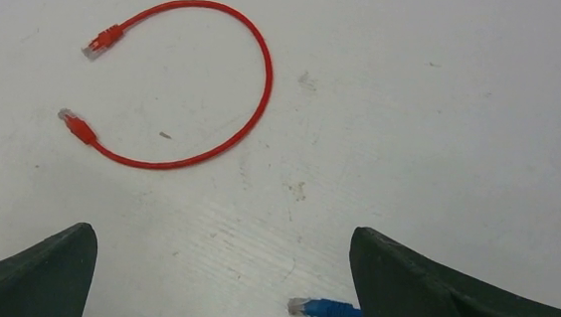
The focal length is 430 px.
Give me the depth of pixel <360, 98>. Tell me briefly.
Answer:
The depth is 366 mm.
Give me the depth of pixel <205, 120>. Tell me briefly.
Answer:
The depth is 373 mm.
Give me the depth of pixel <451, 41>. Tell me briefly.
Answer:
The depth is 379 mm.
